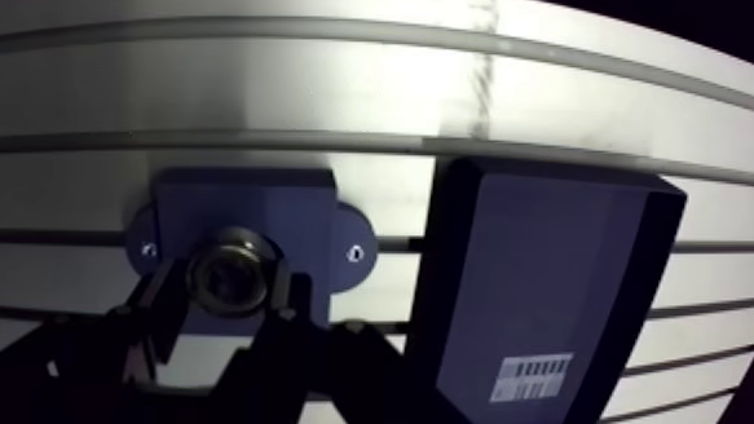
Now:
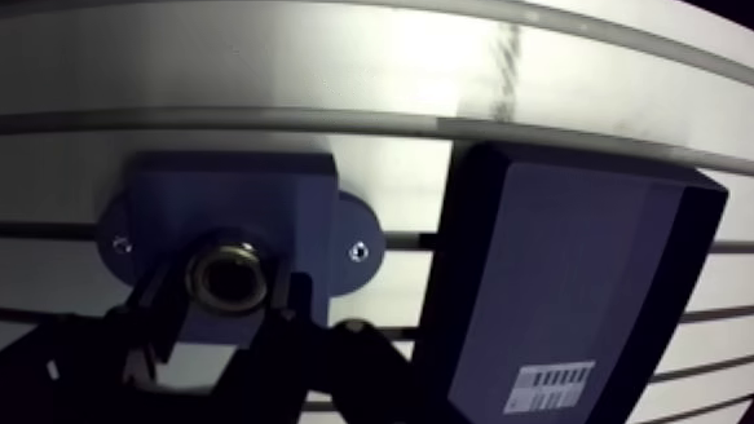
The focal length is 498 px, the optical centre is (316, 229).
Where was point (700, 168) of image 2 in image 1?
[662, 175]
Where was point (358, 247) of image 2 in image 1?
[355, 250]
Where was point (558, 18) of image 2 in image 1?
[527, 47]
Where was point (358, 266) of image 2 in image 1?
[355, 267]
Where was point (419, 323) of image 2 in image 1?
[410, 318]
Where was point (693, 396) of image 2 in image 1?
[673, 389]
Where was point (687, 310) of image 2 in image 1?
[654, 307]
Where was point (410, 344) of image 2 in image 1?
[403, 338]
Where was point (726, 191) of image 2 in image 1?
[685, 195]
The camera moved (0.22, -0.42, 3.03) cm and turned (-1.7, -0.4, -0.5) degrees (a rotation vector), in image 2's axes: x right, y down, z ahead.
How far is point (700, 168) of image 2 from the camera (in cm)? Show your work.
Same point in image 1: (662, 175)
Lens distortion: too large to triangulate
Depth by eye ≈ 20.0 cm
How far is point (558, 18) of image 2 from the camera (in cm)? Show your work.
Same point in image 1: (527, 47)
Lens distortion: too large to triangulate
Depth by eye ≈ 17.2 cm
